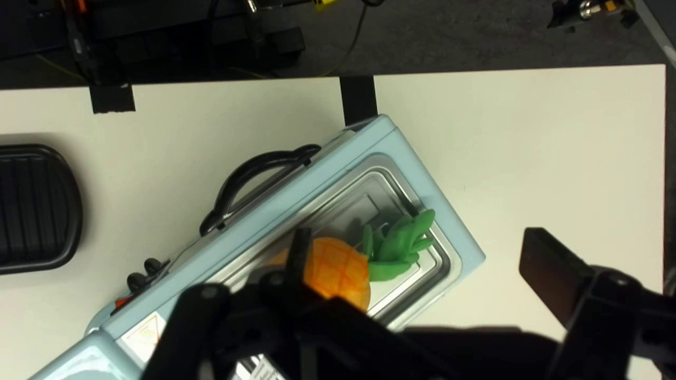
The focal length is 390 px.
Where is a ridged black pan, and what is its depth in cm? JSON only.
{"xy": [40, 210], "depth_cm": 47.6}
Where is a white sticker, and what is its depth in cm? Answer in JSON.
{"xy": [143, 336], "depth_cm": 33.1}
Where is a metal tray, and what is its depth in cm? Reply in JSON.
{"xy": [354, 202], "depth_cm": 35.7}
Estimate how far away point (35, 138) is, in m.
0.483
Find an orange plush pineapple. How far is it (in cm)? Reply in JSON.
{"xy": [340, 268], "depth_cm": 29.4}
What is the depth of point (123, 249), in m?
0.511
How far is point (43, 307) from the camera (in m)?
0.499
